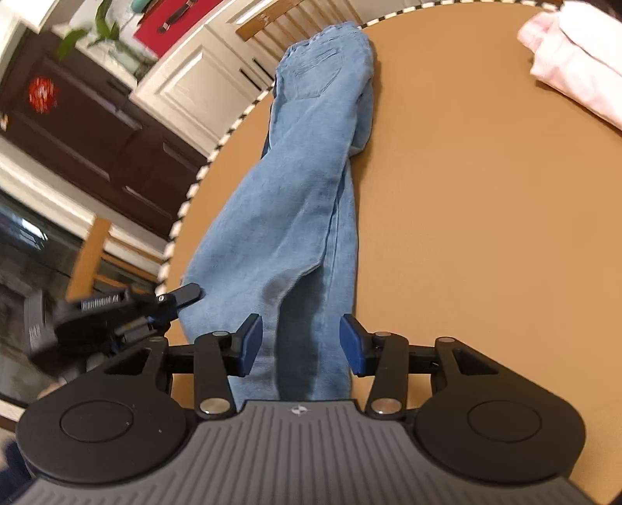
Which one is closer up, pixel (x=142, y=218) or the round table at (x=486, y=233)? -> Closer: the round table at (x=486, y=233)
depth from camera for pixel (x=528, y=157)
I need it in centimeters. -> It's 19.5 centimeters away.
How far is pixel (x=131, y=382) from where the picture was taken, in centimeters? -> 5.9 centimeters from the camera.
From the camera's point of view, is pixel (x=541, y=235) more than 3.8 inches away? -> yep
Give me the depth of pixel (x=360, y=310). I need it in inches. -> 9.6 inches, roughly.
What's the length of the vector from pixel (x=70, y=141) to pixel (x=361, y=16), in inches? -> About 73.5 inches.
